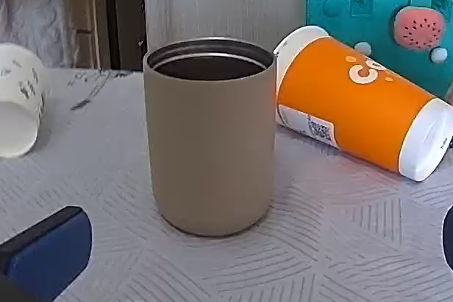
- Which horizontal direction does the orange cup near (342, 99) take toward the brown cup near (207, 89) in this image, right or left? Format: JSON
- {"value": "left"}
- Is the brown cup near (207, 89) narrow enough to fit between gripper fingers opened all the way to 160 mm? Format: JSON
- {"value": true}
